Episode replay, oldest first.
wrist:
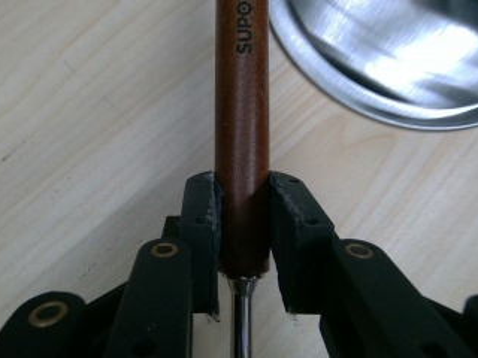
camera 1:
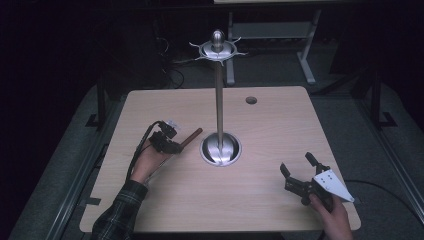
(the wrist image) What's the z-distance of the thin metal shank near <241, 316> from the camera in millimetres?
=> Roughly 91 mm.
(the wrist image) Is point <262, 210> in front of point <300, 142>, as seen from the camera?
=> Yes.
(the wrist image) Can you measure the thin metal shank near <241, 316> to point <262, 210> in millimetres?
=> Roughly 31 mm.
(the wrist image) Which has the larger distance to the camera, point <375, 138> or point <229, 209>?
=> Point <375, 138>.
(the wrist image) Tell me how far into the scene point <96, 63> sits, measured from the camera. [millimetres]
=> Roughly 140 mm.
